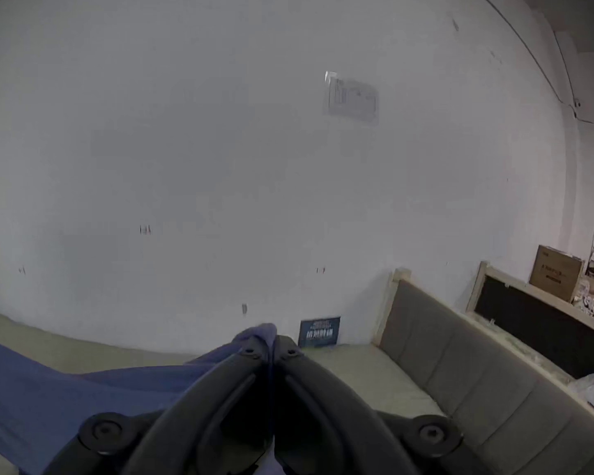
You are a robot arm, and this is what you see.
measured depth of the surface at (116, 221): 0.589 m
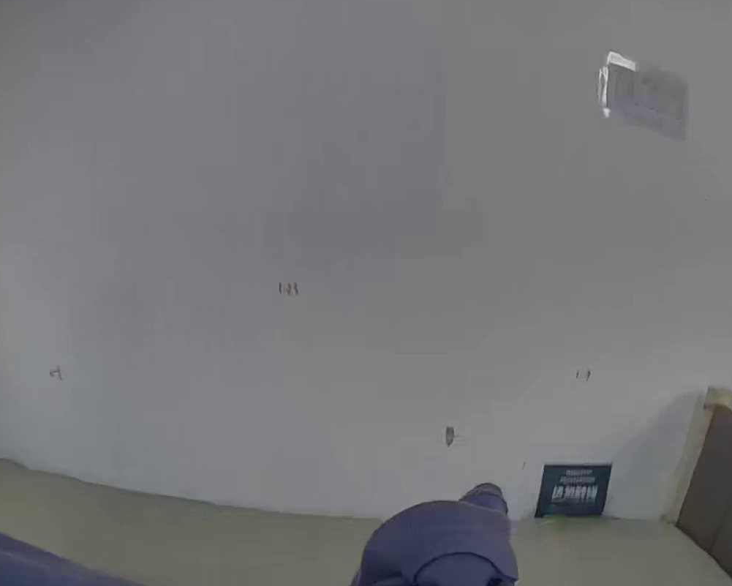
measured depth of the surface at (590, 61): 0.708 m
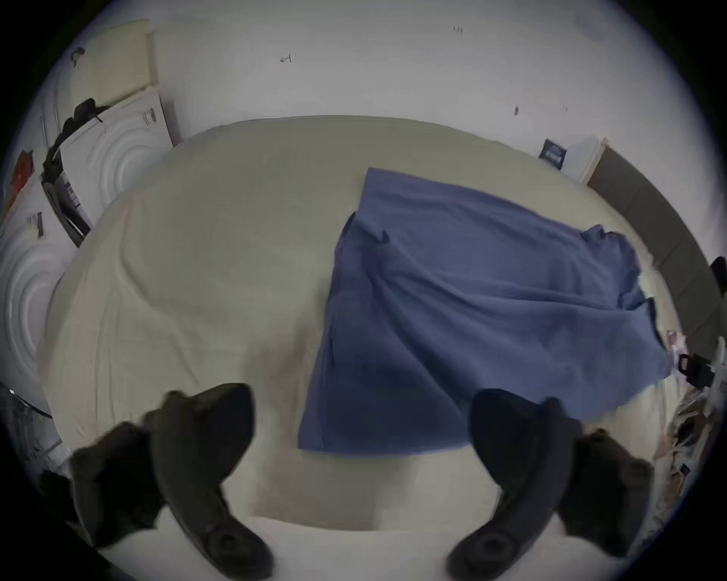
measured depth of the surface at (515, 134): 0.643 m
